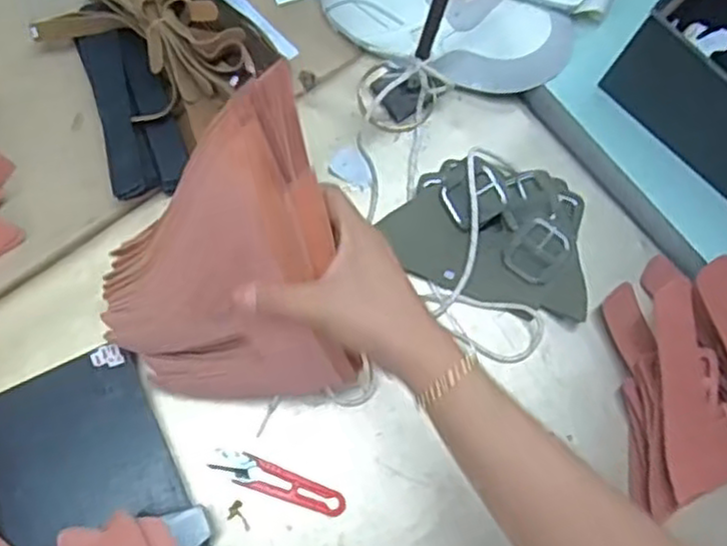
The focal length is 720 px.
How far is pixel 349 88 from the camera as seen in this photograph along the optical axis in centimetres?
62.4

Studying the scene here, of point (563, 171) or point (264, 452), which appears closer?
point (264, 452)

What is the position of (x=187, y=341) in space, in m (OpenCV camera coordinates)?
(-0.113, 0.044, 0.454)

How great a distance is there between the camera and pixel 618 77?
1.951 ft

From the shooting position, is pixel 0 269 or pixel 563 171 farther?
pixel 563 171

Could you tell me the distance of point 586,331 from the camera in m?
0.577

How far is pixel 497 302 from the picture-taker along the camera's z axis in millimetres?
576

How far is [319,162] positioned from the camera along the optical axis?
0.600 metres

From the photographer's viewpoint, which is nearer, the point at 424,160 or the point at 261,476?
the point at 261,476

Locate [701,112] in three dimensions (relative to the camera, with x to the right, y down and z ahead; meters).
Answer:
(0.254, -0.121, 0.553)

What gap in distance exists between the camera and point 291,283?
1.385ft

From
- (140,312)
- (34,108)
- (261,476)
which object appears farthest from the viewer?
(34,108)

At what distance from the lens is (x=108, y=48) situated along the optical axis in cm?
59.1

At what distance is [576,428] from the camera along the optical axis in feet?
1.839

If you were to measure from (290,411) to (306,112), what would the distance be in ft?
0.832

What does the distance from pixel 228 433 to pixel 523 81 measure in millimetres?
375

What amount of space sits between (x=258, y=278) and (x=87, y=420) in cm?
20.0

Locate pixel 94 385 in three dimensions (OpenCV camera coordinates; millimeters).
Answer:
(-199, 83, 521)

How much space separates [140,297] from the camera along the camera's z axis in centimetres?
47.2

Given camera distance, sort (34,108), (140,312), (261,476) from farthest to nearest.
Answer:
(34,108) > (261,476) > (140,312)

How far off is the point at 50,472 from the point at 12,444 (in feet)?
0.115

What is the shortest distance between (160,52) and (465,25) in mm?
257

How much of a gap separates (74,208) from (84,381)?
0.473 feet
